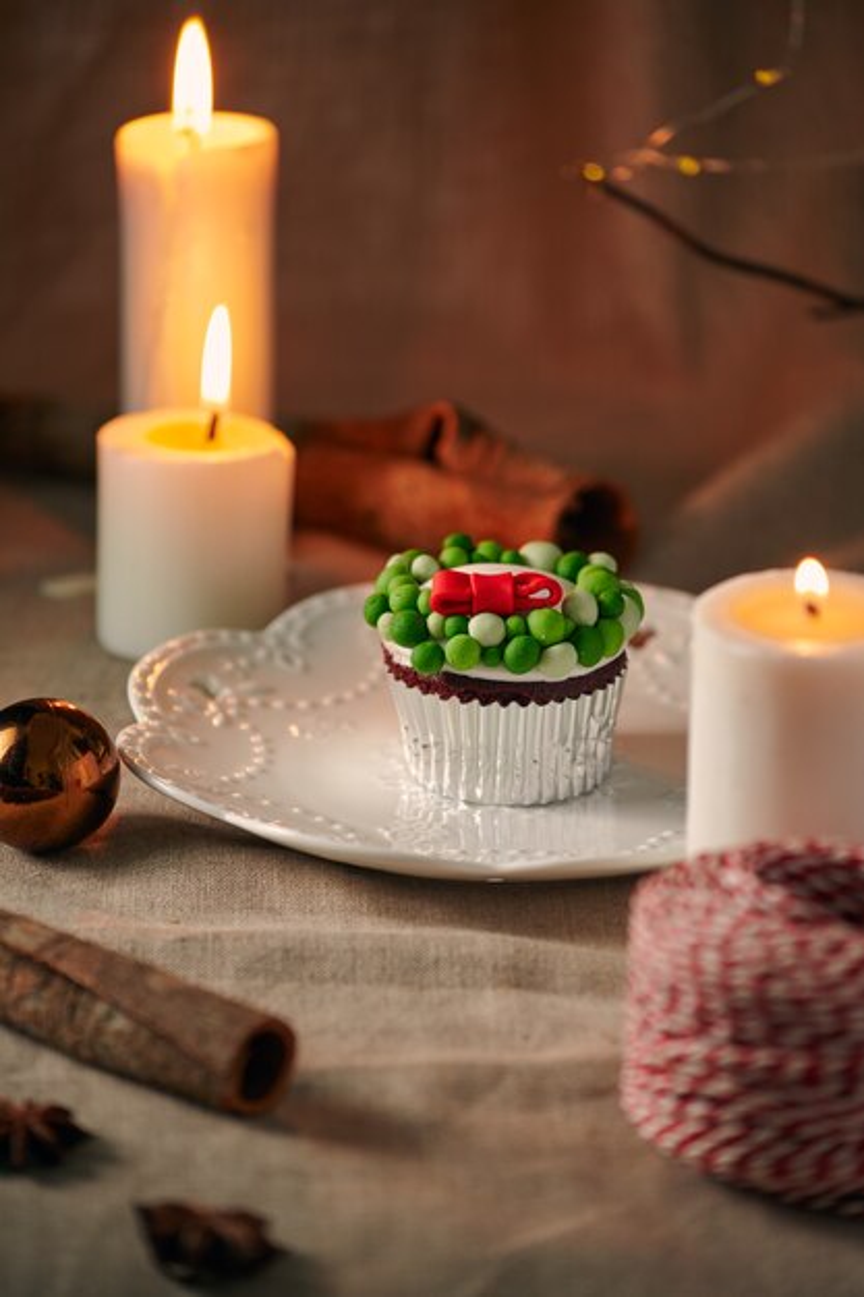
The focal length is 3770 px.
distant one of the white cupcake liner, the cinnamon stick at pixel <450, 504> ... the cinnamon stick
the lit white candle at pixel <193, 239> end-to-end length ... 5 inches
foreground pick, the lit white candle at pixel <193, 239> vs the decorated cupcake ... the decorated cupcake
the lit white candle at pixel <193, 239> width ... 2 inches
